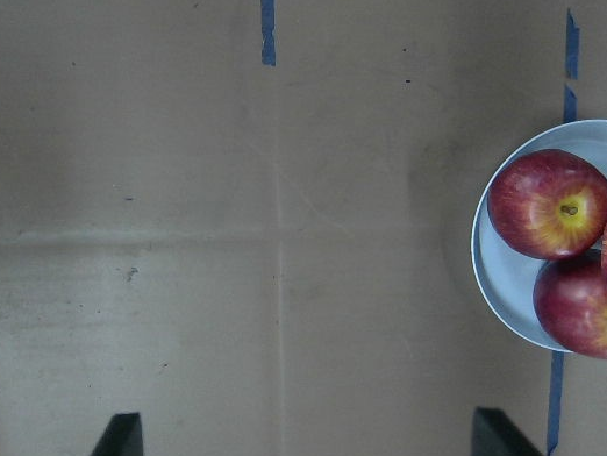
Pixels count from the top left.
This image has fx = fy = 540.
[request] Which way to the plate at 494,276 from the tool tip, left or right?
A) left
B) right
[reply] B)
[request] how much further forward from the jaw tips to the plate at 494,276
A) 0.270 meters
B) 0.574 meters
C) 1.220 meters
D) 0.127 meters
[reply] A)
